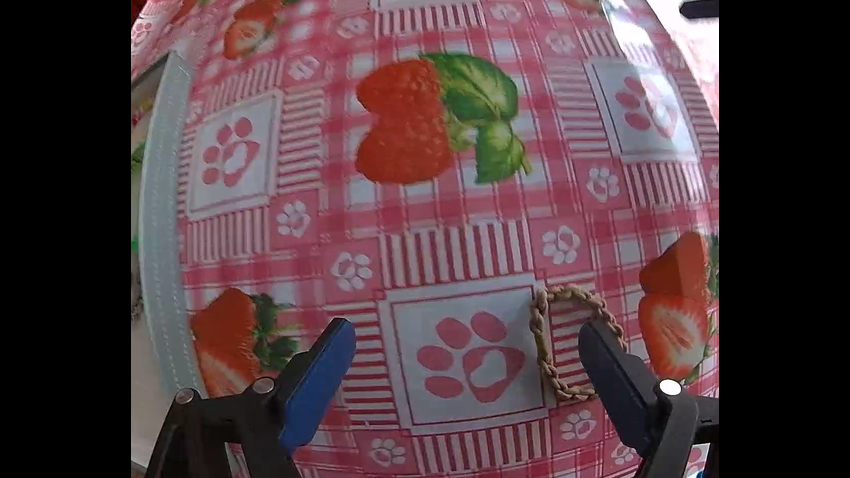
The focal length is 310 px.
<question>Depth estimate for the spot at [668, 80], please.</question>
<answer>Approximately 14.1 centimeters</answer>
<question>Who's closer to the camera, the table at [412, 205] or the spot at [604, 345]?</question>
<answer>The spot at [604, 345]</answer>
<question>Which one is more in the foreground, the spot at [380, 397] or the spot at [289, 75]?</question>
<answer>The spot at [380, 397]</answer>
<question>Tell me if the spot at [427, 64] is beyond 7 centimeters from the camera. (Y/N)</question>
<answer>Y</answer>
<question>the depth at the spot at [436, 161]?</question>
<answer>Approximately 14.5 centimeters</answer>
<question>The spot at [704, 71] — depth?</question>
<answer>Approximately 14.0 centimeters</answer>
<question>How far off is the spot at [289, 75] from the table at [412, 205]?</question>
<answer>Approximately 11.8 centimeters</answer>
